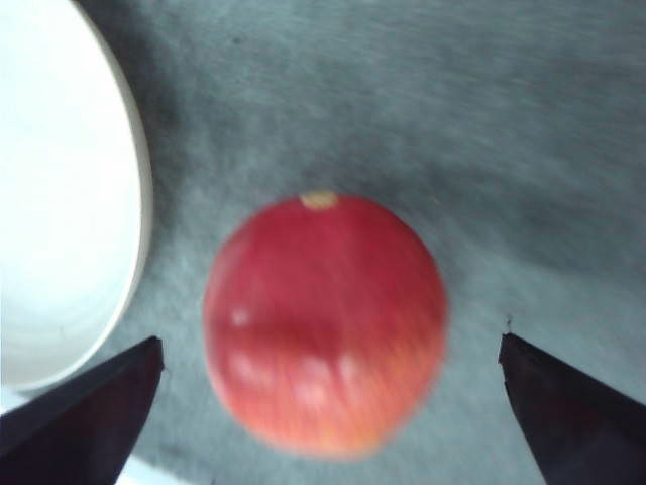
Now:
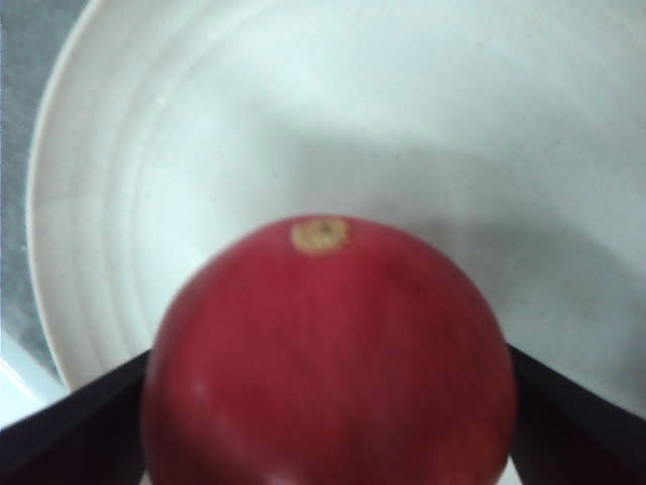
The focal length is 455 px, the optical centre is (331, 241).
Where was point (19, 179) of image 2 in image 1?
out of view
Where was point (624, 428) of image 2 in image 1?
on the gripper
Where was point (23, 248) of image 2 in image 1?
out of view
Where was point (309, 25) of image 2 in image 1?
out of view
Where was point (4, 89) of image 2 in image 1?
out of view
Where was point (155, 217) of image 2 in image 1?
out of view
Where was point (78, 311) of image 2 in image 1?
out of view
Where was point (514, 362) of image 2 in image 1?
on the gripper
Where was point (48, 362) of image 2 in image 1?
out of view
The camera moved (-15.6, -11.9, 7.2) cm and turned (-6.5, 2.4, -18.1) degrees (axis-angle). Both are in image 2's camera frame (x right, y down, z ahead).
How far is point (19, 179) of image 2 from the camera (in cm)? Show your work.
Same point in image 1: out of view, so can't triangulate
Depth by eye ≈ 17.3 cm
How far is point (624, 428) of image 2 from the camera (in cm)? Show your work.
Same point in image 1: it moves with the camera, so can't triangulate
Depth by eye ≈ 7.8 cm
